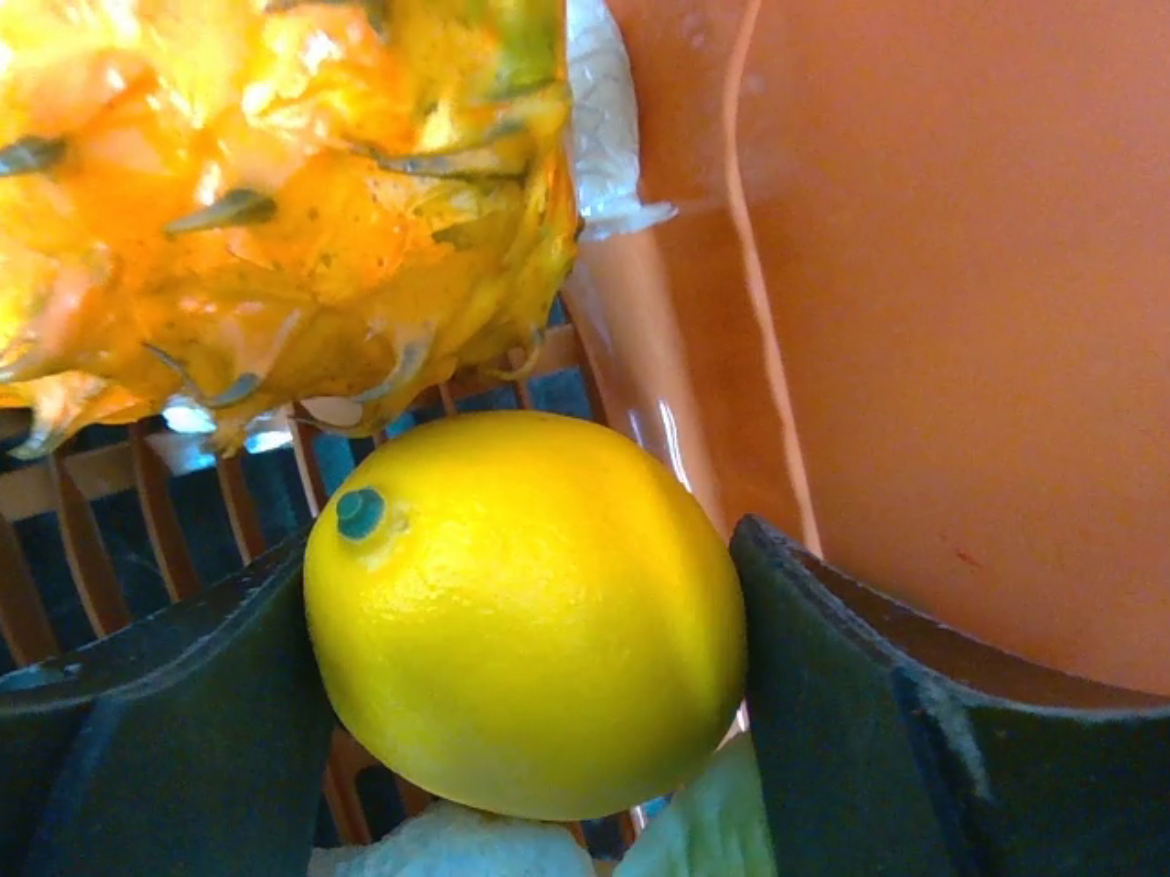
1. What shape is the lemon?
Rounded, roughly oval
2. Would you mind estimating how wide the yellow lemon at (520, 640) is?
Approximately 6.0 cm
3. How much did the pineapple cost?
The photo doesn't show what the pineapple cost, so I can't tell.
4. The orange pineapple at (181, 183) vs the yellow lemon at (520, 640), which is nearer the lens?
The orange pineapple
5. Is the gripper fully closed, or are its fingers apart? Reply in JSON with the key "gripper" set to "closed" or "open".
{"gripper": "open"}
